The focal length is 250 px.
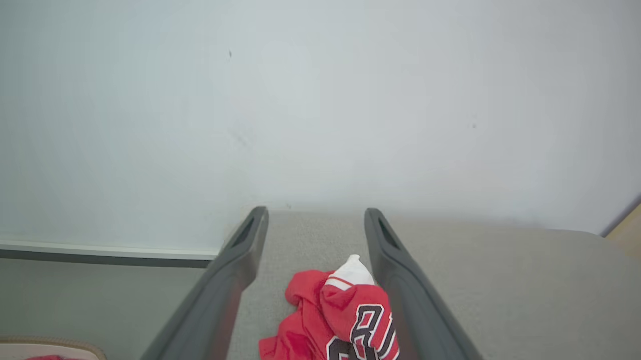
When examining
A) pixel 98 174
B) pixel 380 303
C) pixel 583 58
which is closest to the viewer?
pixel 380 303

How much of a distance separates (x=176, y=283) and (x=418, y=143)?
0.75m

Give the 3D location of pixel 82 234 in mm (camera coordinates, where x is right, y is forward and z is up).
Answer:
(-660, 656, -95)

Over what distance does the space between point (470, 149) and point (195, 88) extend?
0.62m

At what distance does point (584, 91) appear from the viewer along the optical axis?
49.2cm

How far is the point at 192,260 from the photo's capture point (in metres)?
0.74

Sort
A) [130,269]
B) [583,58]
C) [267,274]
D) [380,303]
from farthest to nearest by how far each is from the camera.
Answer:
[130,269], [583,58], [267,274], [380,303]

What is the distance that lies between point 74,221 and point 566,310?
3.670 ft

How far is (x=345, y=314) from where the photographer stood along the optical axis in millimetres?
250

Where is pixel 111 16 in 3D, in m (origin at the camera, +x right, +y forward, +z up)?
(-0.346, 0.382, 0.310)

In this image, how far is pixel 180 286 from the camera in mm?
686

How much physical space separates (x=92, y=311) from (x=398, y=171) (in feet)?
2.77

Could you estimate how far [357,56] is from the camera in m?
0.45

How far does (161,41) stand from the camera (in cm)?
41.3

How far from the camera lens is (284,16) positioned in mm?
407

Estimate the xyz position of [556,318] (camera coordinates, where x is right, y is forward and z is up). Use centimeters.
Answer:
(38.8, 37.4, -19.2)

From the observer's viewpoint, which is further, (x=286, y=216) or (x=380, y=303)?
(x=286, y=216)

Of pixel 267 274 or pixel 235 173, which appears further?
pixel 235 173

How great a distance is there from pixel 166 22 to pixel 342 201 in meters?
0.52

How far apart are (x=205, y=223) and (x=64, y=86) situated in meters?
0.41

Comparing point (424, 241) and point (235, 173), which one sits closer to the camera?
point (424, 241)

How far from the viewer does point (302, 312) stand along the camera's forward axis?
29.1cm

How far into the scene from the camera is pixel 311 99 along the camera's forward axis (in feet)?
1.62
